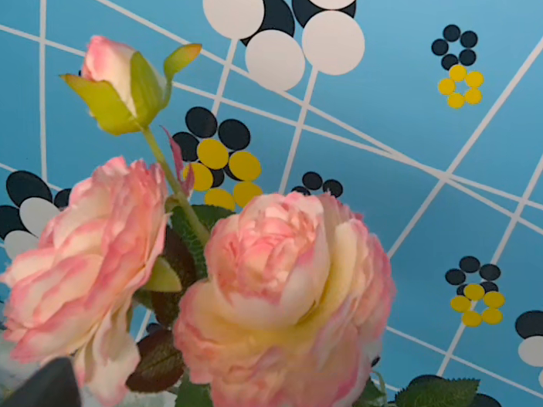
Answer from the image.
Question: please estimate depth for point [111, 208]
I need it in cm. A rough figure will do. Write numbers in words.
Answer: Seventeen centimetres.

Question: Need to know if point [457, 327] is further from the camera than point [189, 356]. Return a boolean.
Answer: True

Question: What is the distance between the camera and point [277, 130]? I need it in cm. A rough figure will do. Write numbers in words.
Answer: Forty-nine centimetres.

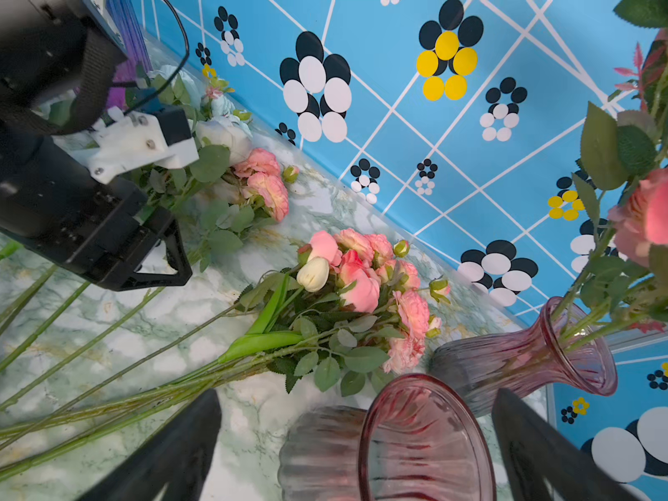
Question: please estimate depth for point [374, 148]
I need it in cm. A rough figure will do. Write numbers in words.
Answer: Fifty-five centimetres.

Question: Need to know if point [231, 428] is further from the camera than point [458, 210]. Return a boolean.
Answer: False

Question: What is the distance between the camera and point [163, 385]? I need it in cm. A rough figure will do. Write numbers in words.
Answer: Thirty centimetres.

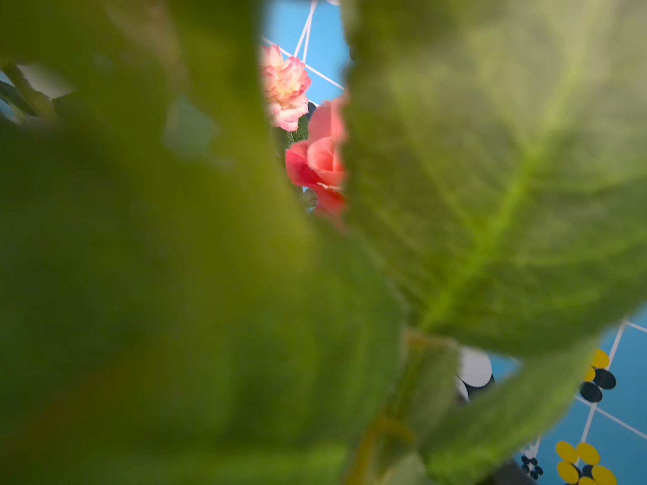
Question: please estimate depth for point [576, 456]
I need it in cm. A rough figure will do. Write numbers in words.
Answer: Forty-one centimetres.

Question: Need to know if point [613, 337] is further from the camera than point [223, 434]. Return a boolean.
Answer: True

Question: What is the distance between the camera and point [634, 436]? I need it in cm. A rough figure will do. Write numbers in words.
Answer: Thirty-six centimetres.

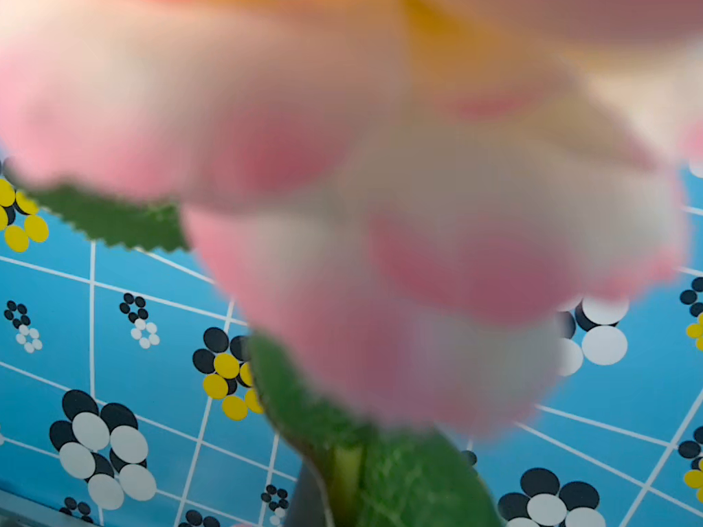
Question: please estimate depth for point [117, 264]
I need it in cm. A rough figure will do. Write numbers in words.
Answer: Fifty-three centimetres.

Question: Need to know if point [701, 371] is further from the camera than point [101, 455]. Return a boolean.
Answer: False

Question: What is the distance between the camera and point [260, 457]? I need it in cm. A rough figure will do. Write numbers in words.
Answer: Sixty-two centimetres.

